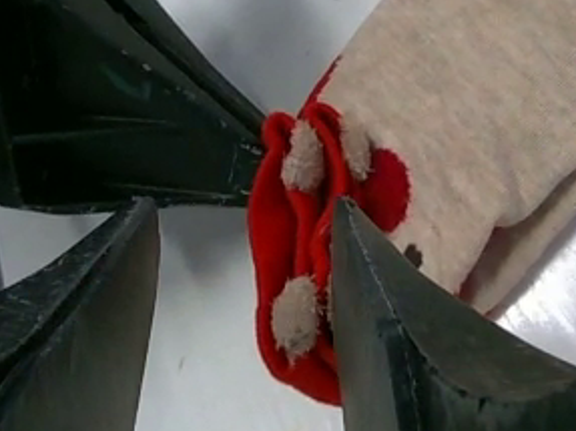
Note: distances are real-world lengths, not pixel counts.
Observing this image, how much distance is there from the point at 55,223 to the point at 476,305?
0.627ft

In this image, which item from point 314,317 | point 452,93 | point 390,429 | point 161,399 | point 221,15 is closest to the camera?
point 390,429

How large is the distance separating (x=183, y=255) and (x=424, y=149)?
98 mm

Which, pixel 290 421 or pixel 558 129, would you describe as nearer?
pixel 558 129

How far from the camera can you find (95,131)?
0.719ft

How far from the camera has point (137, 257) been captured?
13.1 centimetres

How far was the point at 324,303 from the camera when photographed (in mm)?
176

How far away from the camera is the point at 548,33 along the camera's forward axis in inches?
7.47

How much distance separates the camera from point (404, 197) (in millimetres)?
202

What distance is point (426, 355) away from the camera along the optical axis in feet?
0.259

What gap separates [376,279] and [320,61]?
0.152 m

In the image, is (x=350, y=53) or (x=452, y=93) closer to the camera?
(x=452, y=93)

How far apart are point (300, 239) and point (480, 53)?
66 millimetres

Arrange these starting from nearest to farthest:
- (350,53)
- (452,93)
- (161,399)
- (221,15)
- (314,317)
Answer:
(314,317), (452,93), (350,53), (161,399), (221,15)

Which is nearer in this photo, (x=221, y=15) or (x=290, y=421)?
(x=290, y=421)

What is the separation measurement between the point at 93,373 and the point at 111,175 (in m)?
0.132

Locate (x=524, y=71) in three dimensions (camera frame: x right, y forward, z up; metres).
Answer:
(0.058, 0.192, 0.036)

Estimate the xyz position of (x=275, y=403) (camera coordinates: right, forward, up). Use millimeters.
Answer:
(-3, 225, -52)

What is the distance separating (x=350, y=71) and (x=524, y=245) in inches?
2.84

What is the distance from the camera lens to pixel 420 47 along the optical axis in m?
0.212

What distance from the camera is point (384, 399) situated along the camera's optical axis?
3.12 inches

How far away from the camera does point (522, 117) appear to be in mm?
188

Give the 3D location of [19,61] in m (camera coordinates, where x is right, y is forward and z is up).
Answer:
(-0.074, 0.210, 0.042)
